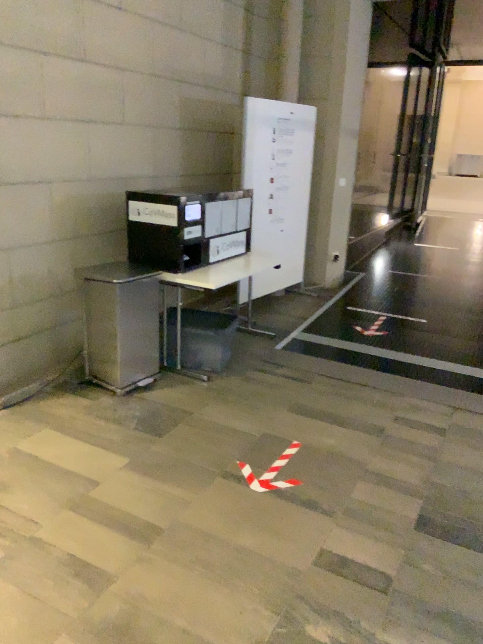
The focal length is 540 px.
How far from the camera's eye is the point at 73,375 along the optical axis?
382 centimetres

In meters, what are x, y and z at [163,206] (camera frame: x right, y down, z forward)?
(-0.52, -0.74, 3.66)

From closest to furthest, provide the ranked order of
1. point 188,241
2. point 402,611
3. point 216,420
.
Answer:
point 402,611, point 216,420, point 188,241

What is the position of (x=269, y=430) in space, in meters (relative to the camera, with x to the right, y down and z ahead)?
(0.16, 0.66, 3.09)

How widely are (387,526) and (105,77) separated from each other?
3.42 m

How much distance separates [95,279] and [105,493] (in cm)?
140

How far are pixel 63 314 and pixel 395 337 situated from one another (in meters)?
2.69

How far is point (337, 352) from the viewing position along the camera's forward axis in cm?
420

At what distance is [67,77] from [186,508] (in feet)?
9.27

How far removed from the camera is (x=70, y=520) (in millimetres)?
2279

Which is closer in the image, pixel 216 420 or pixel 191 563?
pixel 191 563

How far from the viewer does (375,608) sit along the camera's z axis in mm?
1910

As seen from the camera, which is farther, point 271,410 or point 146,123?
point 146,123

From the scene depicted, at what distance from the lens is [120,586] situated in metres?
1.97

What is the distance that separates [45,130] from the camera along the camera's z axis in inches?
136

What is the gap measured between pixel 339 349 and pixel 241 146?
204cm

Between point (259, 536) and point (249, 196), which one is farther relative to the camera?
point (249, 196)

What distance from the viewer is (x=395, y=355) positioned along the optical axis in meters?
4.21

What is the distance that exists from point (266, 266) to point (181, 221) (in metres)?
1.51

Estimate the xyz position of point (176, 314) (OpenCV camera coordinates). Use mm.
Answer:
(-472, -3, 3949)

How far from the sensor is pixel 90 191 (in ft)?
12.8

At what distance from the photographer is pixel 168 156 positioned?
186 inches

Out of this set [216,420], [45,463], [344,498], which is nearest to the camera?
[344,498]
